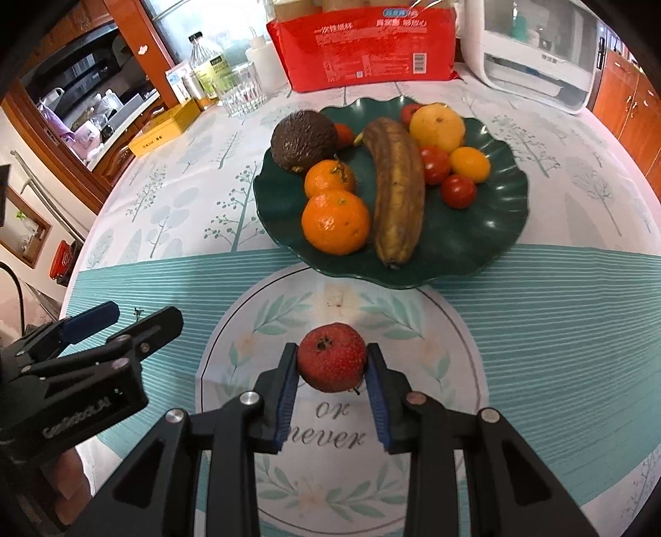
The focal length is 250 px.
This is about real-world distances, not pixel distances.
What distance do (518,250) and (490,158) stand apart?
0.093m

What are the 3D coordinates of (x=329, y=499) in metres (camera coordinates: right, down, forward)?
(-0.001, 0.137, 0.117)

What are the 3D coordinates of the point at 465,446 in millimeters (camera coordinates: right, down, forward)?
(46, 55, 64)

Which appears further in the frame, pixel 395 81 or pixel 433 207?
pixel 395 81

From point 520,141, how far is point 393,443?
0.339 m

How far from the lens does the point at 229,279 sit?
7.91 inches

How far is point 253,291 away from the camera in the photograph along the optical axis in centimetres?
19.1

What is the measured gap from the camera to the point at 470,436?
0.062 metres

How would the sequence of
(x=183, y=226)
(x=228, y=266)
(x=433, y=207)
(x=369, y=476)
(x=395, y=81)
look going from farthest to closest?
(x=395, y=81)
(x=183, y=226)
(x=228, y=266)
(x=433, y=207)
(x=369, y=476)

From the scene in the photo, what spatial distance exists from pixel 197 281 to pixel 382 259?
164 millimetres

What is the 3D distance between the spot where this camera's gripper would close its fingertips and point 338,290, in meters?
0.058

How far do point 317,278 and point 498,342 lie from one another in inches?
5.38

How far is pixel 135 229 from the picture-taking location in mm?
279

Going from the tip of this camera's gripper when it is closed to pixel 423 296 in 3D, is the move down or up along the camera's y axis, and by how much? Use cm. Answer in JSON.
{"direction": "up", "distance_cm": 2.8}

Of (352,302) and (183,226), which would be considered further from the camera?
(183,226)

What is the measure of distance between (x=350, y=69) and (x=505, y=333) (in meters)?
0.411

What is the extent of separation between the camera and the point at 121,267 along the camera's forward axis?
253mm

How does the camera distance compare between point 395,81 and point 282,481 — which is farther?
point 395,81

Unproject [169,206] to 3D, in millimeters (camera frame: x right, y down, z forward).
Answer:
(-217, -104, 276)

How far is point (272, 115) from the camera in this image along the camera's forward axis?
1.055 feet

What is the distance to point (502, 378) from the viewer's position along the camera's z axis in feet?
0.419

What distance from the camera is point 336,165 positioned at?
177mm

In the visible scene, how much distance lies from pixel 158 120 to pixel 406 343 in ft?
2.137

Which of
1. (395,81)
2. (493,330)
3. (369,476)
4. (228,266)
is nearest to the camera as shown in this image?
(369,476)

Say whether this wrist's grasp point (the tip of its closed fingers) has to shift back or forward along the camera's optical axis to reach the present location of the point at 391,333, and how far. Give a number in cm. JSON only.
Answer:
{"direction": "forward", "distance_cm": 2.8}

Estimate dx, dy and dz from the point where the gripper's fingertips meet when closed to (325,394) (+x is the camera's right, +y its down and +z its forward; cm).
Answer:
(-0.5, 3.3, 1.9)

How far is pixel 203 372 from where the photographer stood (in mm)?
170
